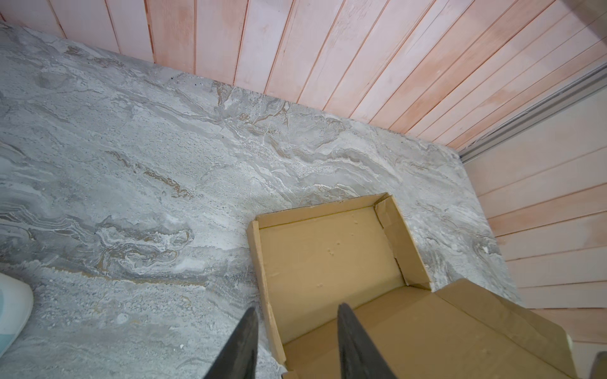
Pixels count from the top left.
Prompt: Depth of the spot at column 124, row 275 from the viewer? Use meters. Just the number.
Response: 0.250

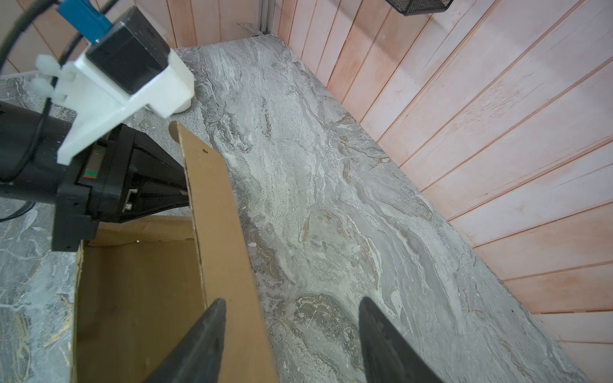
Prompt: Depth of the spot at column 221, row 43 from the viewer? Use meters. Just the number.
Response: 0.572

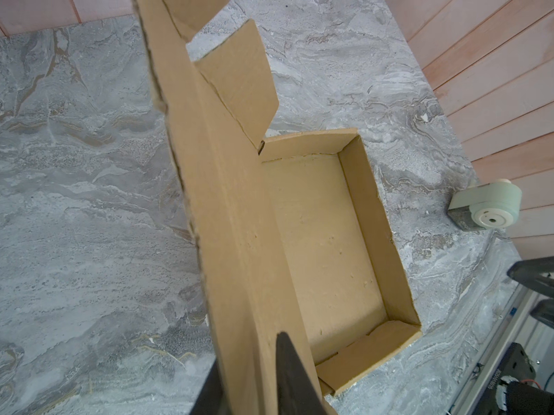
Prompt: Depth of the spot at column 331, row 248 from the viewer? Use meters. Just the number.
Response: 0.353

